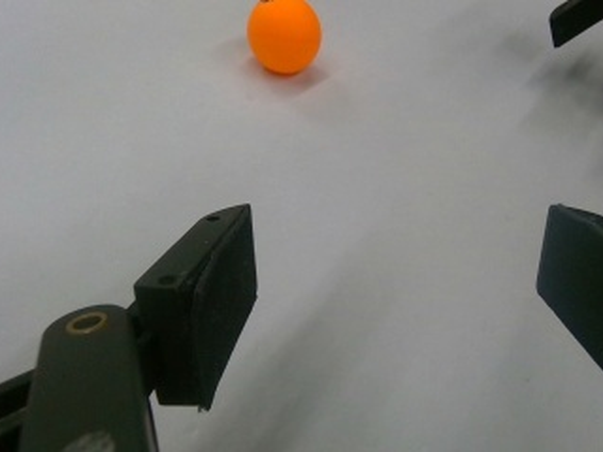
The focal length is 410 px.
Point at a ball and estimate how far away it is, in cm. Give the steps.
Position in the image: (283, 34)
Edges: (247, 37), (321, 37)
Apparent size = 321 − 247 = 74 px
Real size ≈ 3.9 cm
Distance from the camera = focal length × real size / apparent size = 410 × 3.9 / 74 = 21.6 cm
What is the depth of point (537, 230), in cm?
20.2
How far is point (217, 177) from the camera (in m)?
0.181
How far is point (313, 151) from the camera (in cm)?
20.3
